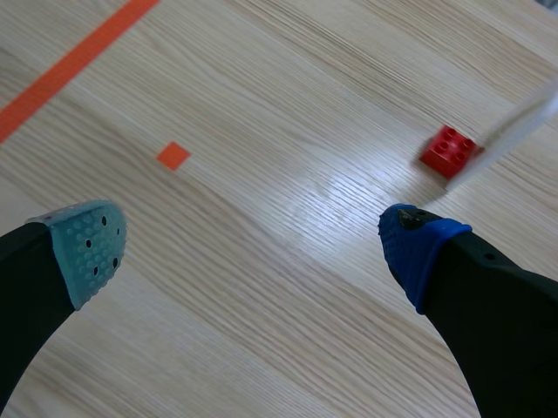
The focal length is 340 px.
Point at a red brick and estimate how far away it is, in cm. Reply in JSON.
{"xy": [450, 151], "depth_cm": 30.0}
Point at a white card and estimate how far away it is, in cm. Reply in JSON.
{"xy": [514, 131], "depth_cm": 23.4}
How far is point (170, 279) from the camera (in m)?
0.25
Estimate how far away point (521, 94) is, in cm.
35.9
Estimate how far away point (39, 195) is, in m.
0.25
